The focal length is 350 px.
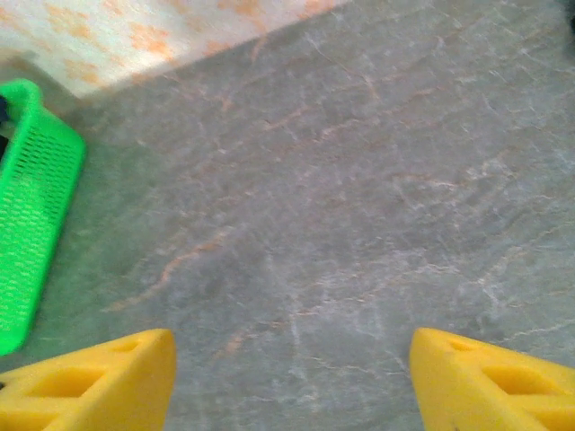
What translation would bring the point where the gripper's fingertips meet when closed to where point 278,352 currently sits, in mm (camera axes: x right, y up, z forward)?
(-10, -79, 194)

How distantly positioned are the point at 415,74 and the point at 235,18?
23.6 cm

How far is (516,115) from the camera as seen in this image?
258 mm

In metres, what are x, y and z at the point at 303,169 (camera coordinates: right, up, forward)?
(0.011, 0.041, 0.330)

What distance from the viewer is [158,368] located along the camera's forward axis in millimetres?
83

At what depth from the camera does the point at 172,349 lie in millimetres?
92

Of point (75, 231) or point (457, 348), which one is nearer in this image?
point (457, 348)

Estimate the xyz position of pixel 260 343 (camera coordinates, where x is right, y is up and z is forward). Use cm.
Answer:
(-2.6, -11.1, 29.6)

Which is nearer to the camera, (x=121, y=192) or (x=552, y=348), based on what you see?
(x=552, y=348)

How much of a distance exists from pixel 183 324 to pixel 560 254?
0.310m

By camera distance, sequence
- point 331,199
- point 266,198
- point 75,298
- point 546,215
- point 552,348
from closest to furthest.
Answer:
point 552,348
point 546,215
point 331,199
point 266,198
point 75,298

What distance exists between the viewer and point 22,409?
5.7 centimetres

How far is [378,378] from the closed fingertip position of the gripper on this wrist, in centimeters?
18.6

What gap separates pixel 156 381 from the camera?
8.2cm

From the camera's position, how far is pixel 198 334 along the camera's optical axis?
328mm

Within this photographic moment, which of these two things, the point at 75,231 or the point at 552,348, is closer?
the point at 552,348

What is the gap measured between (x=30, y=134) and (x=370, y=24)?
1.363ft

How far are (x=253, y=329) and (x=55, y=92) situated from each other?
520mm

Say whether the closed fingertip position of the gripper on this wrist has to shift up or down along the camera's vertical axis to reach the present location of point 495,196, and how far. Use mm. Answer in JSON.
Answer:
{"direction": "up", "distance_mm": 47}

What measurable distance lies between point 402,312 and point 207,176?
24.3 centimetres

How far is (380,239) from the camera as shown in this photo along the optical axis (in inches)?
10.90

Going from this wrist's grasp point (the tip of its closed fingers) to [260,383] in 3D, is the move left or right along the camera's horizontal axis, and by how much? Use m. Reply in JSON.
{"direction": "left", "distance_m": 0.026}

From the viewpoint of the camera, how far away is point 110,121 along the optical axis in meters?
0.505

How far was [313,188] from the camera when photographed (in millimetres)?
319

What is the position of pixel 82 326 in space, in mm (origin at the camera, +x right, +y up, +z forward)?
(-243, -133, 405)

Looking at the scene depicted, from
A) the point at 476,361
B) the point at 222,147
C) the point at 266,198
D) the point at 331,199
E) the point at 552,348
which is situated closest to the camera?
the point at 476,361

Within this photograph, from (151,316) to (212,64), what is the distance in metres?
0.307
